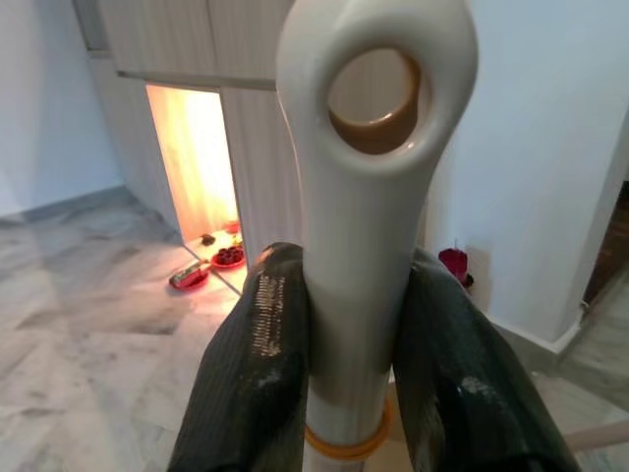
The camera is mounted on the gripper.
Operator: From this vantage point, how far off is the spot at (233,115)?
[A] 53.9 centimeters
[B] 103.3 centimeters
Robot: B
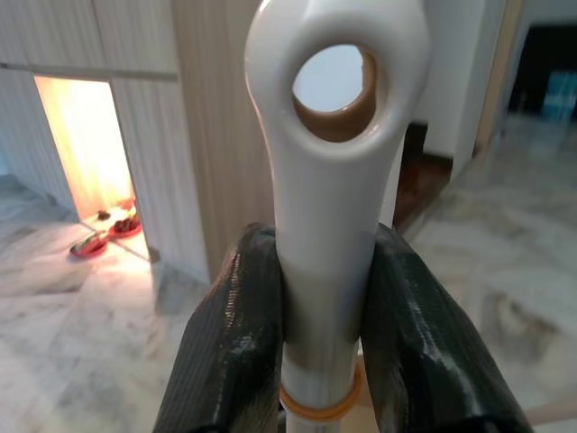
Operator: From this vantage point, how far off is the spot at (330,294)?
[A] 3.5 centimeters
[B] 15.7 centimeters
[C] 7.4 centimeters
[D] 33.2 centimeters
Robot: C
